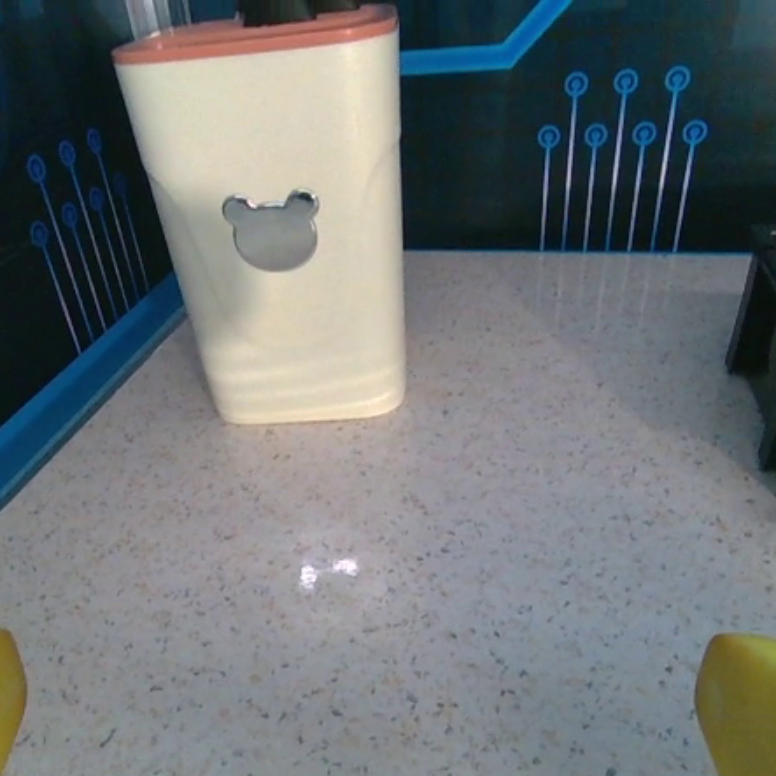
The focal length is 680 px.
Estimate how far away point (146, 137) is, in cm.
31.4
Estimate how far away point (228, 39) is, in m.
0.296
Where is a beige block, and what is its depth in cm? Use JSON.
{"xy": [295, 228], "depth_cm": 33.5}
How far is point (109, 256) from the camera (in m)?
0.557
